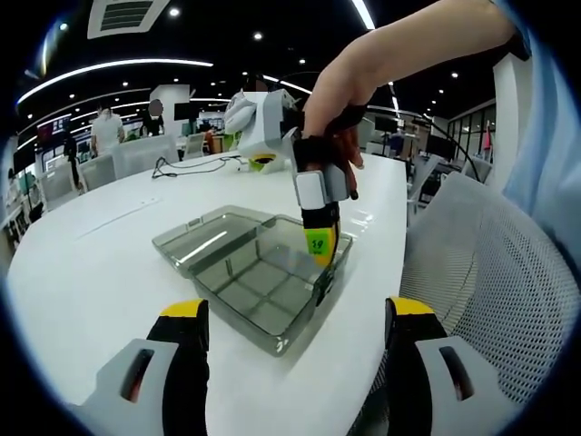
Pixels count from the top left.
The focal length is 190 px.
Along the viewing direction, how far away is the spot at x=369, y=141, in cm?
487.7 cm
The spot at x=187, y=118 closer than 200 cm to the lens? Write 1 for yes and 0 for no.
0
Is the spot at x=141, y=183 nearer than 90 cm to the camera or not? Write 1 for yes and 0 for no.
1
